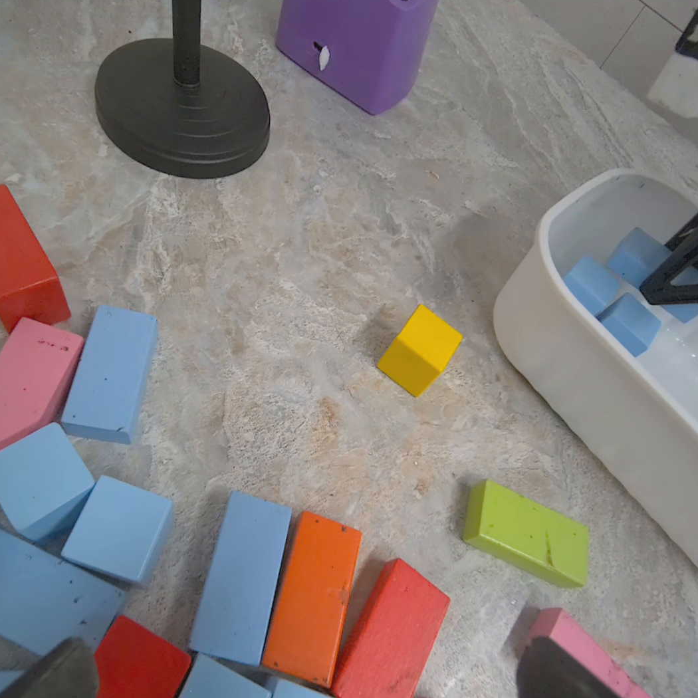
Query: What's the straight-line gap from fingertip to the red block @ column 4, row 252 (m)? Digits only.
Result: 0.198
